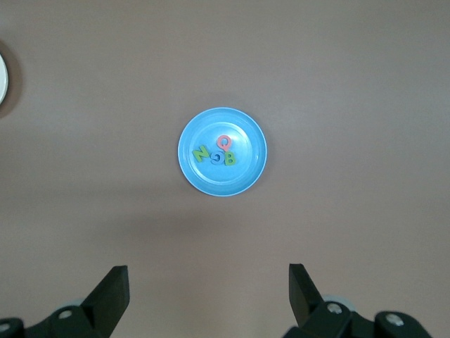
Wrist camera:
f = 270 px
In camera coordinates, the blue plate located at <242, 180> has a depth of 62.1 cm.
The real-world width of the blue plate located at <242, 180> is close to 19.7 cm.
